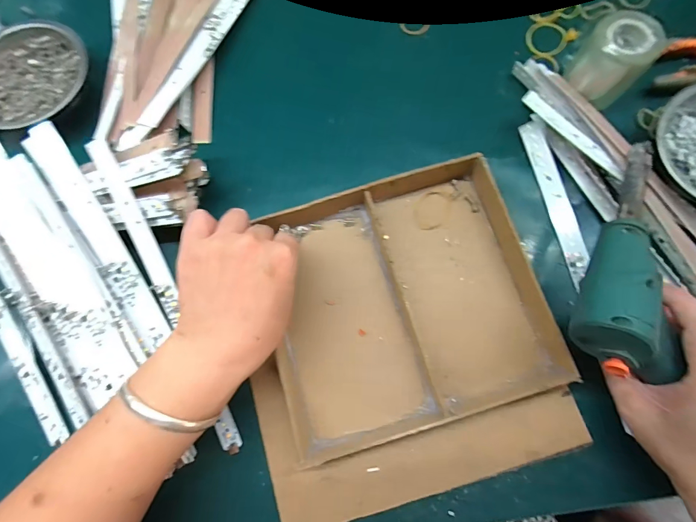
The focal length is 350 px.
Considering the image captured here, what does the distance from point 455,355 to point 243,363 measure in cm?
18.0

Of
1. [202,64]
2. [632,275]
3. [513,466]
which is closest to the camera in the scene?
[632,275]

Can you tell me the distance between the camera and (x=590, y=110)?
1.093ft

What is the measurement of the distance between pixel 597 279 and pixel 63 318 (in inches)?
16.11

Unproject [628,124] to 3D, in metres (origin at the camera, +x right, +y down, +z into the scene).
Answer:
(0.278, -0.135, 0.348)

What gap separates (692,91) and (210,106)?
0.456 metres

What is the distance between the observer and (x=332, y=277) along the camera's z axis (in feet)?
1.071

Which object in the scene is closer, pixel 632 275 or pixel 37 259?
pixel 632 275

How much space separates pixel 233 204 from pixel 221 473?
0.241 m

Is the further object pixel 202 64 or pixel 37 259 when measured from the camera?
pixel 202 64

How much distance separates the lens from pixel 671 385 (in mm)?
233

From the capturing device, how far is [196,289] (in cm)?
23.0

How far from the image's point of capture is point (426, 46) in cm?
39.0

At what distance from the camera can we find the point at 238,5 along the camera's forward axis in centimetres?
39.8

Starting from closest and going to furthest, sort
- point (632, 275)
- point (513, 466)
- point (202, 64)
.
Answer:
point (632, 275) → point (513, 466) → point (202, 64)

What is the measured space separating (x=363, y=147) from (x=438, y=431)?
10.93 inches

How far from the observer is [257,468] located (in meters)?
0.291

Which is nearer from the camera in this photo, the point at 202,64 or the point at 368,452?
the point at 368,452

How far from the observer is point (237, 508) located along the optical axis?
285 millimetres

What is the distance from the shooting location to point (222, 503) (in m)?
0.286

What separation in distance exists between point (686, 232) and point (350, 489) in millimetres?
357

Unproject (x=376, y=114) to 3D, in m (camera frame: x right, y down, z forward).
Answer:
(0.030, -0.159, 0.379)

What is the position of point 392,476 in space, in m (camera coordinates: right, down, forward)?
(0.036, 0.173, 0.282)
